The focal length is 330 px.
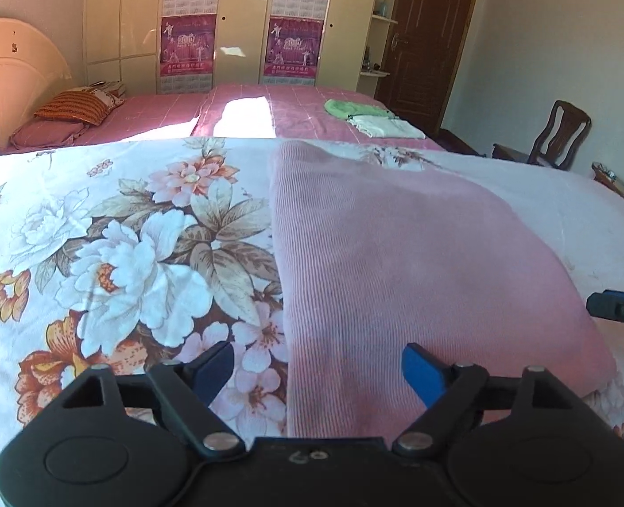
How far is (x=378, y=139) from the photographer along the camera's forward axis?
1175mm

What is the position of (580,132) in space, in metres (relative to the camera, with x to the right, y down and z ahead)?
(1.849, -0.875, 1.614)

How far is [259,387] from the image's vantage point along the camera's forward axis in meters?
0.164

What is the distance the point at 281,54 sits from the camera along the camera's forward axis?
6.716ft

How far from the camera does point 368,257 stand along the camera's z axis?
7.72 inches

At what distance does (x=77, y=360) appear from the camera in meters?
0.154

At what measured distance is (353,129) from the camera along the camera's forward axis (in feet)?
4.011

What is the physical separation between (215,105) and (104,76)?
4.208ft

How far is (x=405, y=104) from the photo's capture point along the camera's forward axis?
2925 mm

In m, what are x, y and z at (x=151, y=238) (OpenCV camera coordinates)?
(-0.128, -0.014, 0.243)

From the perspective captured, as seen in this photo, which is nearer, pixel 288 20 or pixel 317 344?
pixel 317 344

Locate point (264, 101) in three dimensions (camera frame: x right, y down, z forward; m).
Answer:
(-0.224, -0.708, 1.420)

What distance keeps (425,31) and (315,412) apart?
332.7 cm

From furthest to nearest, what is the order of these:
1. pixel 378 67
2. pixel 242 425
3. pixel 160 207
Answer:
pixel 378 67 → pixel 160 207 → pixel 242 425

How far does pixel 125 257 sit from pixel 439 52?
11.121 ft

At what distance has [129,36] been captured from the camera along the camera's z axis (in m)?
1.654

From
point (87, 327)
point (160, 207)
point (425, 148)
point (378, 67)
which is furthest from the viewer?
point (378, 67)

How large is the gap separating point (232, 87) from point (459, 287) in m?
1.820

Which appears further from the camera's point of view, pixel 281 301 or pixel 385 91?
pixel 385 91

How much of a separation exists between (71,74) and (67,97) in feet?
1.879

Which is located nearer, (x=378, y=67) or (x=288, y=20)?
(x=288, y=20)

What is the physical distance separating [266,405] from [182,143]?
1.098 ft

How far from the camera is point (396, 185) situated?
0.930 feet
